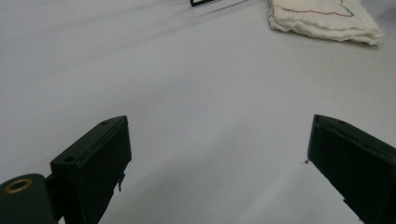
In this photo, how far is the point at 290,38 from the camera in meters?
0.245

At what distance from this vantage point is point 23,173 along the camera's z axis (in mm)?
122

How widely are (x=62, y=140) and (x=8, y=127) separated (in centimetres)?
4.0

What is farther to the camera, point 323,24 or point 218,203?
point 323,24

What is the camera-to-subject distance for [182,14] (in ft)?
0.832

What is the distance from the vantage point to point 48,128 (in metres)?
0.142

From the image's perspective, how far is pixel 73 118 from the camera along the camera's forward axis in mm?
149

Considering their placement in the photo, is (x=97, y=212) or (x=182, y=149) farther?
(x=182, y=149)

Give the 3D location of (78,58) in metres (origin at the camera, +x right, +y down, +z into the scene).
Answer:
(-0.111, -0.050, 0.188)

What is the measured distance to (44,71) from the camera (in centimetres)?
17.3

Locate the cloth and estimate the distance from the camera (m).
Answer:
(322, 17), 0.251 m

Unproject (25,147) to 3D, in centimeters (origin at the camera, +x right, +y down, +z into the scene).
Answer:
(-11.4, 2.3, 13.2)

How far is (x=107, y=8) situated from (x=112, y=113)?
0.161 meters

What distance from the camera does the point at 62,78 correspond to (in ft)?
0.560

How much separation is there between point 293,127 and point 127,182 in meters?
0.130

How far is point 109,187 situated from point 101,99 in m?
0.106

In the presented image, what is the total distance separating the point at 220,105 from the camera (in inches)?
6.68

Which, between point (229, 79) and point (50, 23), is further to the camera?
point (50, 23)
